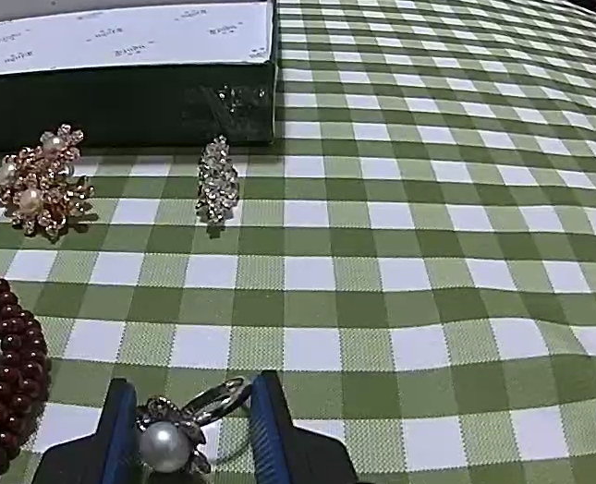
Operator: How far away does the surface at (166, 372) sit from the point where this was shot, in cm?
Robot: Around 13.7 cm
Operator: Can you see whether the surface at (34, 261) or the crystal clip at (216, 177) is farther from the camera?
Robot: The crystal clip at (216, 177)
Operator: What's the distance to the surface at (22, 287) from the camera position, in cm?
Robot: Around 15.6 cm
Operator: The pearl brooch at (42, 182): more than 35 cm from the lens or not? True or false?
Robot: False
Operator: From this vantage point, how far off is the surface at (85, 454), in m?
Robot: Around 0.086 m
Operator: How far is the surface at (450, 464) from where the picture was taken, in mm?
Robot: Around 120 mm
